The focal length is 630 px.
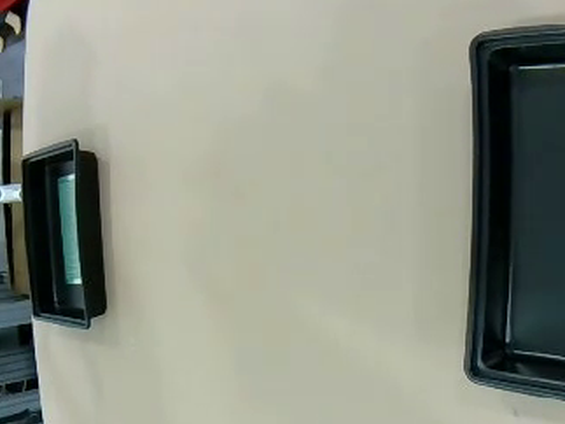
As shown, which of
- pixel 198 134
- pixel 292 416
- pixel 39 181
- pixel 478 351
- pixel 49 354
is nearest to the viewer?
pixel 478 351

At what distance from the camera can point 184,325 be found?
1.768 feet

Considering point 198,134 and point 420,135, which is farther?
point 198,134

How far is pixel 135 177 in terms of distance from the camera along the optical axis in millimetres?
581

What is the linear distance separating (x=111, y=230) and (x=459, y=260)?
0.375 metres

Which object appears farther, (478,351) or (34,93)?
(34,93)

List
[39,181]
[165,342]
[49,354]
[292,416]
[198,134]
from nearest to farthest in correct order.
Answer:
1. [292,416]
2. [198,134]
3. [165,342]
4. [39,181]
5. [49,354]

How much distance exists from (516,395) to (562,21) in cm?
21.6

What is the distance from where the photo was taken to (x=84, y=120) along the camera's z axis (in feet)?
2.120

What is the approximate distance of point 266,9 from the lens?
0.465 meters

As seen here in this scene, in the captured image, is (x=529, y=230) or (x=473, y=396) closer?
(x=529, y=230)

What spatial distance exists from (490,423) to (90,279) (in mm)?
415

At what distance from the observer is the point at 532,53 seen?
31.1 centimetres

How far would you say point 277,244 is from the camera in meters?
0.461

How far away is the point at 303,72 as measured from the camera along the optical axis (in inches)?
17.38

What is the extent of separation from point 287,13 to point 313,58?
46mm

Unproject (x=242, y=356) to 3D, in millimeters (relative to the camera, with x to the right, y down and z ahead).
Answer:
(-33, 114, 489)

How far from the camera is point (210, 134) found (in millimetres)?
509

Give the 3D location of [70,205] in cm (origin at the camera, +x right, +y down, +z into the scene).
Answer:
(-23.3, -1.1, 66.6)

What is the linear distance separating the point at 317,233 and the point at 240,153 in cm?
9.8

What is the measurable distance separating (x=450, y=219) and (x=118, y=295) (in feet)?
1.215

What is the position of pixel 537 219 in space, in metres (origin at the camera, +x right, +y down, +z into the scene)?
(0.140, 0.001, 0.326)

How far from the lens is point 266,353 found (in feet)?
1.545
